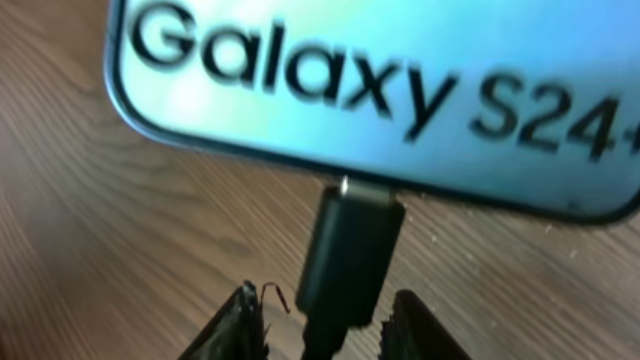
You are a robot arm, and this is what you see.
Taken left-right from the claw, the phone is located one centimetre right.
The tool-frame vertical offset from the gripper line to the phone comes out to six centimetres up.
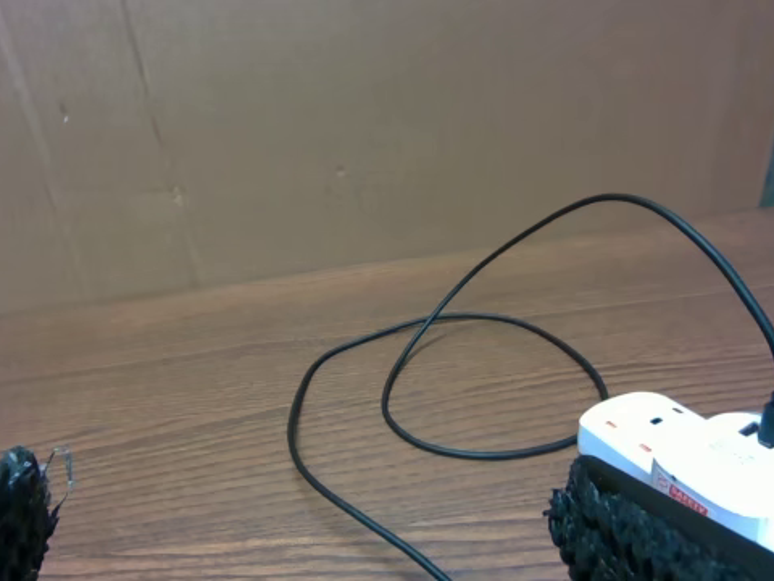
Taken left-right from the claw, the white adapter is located nineteen centimetres right.
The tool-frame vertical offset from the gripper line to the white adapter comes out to ten centimetres down.
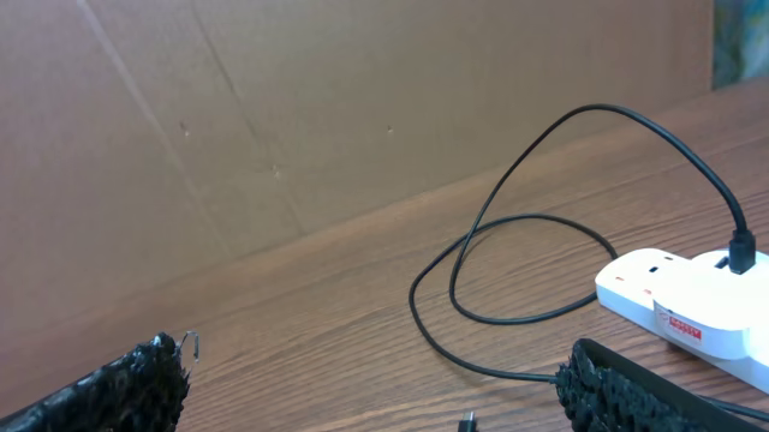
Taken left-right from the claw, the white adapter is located eighteen centimetres right.
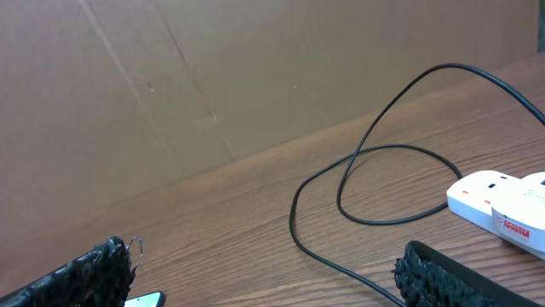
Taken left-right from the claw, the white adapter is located twenty centimetres right.
